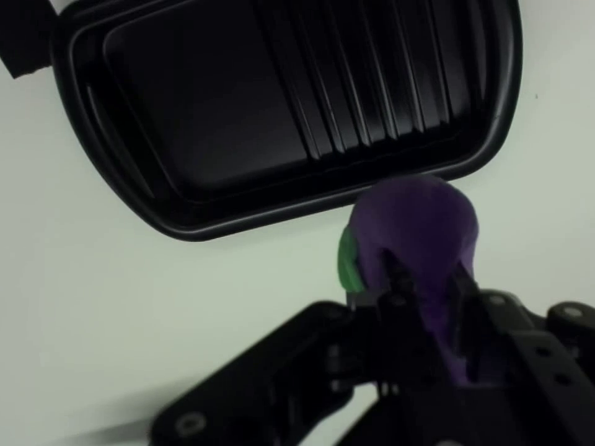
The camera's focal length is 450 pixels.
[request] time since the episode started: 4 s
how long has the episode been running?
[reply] it's been running for 4 seconds.
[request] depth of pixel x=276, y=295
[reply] about 36.5 centimeters
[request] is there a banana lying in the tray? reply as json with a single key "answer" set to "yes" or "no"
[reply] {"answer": "no"}
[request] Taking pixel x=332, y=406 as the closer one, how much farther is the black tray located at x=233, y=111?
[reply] about 17.5 centimeters
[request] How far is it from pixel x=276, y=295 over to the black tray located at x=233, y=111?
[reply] about 14.9 centimeters
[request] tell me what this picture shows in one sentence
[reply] a black gripper is holding a purple object with a bit of green by it, next to an empty black ridged tray on a white surface.
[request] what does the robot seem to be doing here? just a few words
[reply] moving a purple object near a tray
